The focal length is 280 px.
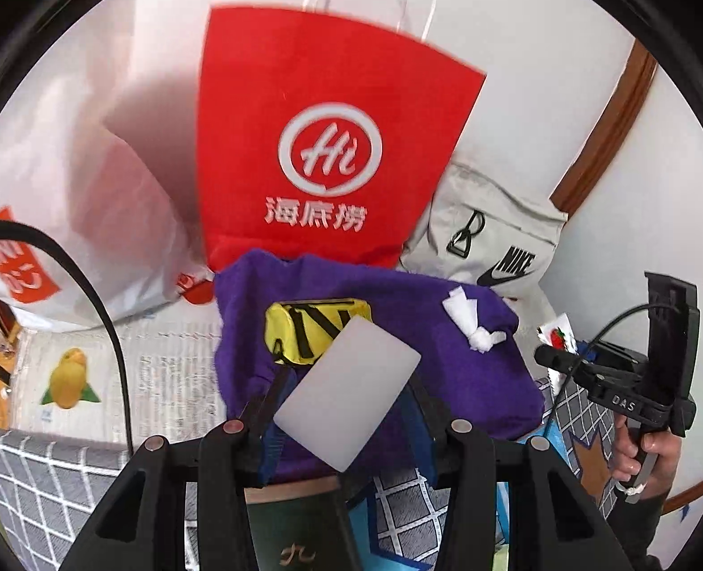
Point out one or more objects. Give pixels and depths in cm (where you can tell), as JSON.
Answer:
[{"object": "pale grey card-like packet", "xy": [347, 392], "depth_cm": 8.4}, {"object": "checked blanket", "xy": [42, 486]}, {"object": "crumpled white tissue", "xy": [472, 320], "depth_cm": 32.4}, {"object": "yellow pouch", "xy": [306, 329], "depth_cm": 25.0}, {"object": "white plastic bag", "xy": [83, 226]}, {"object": "purple cloth", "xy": [396, 334]}]

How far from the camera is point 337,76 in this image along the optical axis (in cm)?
15.9

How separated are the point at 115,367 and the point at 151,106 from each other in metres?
0.280

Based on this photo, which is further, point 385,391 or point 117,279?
point 117,279

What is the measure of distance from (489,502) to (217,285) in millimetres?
293

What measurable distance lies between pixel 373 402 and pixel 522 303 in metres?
0.483

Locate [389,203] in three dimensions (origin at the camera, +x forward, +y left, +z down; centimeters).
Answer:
(26.1, -3.7, -8.1)

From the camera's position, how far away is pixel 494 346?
32.1cm

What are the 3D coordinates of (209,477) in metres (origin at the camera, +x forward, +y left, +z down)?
(0.048, 0.035, 0.046)

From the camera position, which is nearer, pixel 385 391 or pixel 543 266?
pixel 385 391

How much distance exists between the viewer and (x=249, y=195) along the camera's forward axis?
226 mm

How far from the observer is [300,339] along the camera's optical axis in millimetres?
234

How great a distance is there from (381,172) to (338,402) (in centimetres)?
20.7

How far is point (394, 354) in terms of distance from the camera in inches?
3.67

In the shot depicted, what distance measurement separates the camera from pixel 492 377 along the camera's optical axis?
0.299 metres

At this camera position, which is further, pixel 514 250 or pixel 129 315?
pixel 514 250

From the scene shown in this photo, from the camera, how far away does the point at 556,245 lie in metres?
0.408

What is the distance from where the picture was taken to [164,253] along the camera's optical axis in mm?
216
